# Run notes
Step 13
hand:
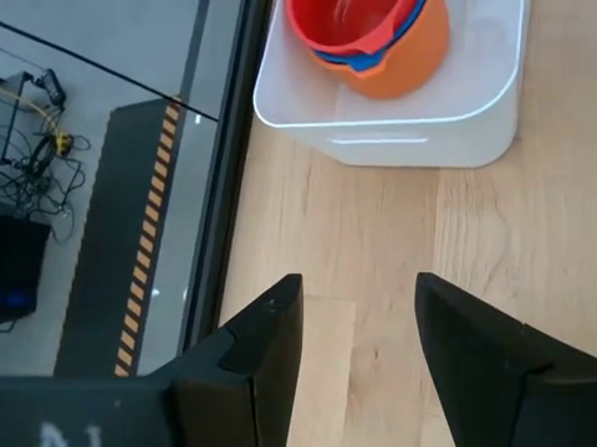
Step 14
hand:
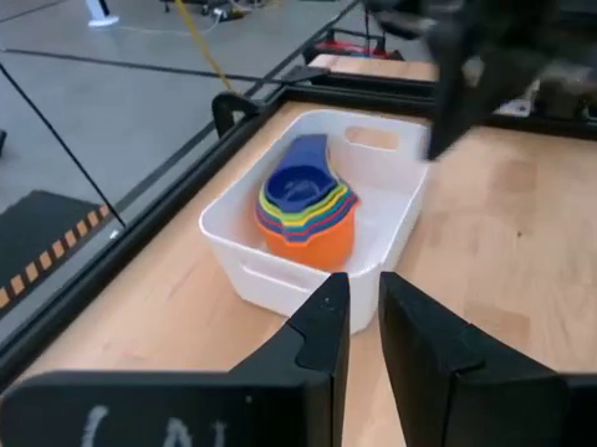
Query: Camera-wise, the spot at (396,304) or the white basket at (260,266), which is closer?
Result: spot at (396,304)
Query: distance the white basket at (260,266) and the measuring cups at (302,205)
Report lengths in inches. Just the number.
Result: 2.2
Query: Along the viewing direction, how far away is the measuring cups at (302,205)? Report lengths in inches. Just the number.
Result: 11.9
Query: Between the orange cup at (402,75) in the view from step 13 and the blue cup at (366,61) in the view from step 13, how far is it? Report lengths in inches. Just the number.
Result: 1.2
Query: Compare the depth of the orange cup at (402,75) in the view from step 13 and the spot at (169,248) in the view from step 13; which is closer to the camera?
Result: orange cup at (402,75) in the view from step 13
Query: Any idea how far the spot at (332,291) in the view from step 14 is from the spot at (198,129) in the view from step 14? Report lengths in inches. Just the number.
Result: 91.3
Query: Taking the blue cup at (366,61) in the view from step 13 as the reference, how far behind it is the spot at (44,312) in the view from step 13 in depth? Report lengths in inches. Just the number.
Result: 68.0
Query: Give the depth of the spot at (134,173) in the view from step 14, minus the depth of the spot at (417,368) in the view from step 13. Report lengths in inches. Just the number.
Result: 70.7
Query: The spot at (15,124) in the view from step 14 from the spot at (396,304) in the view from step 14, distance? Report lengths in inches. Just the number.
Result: 121.7
